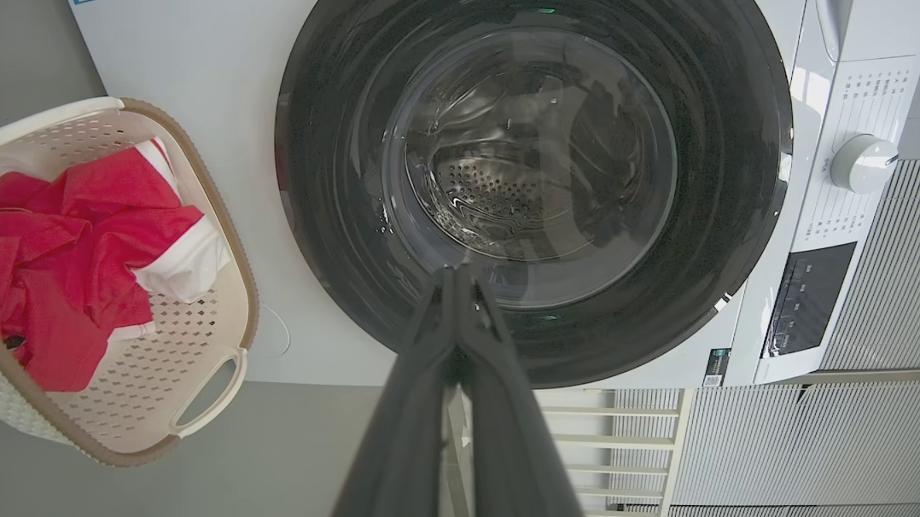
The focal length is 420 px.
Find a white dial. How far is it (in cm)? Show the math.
Pixel: (861, 164)
Opposite edges: (848, 189), (875, 136)
Size in the image = √((875 - 848)² + (189 - 136)²) = 59 px
Physical size ≈ 4.9 cm
Distance = focal length · physical size / size in the image = 420 · 4.9 / 59 = 34.9 cm
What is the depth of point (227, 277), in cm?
42.2
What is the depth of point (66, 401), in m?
0.312
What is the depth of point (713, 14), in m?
0.290
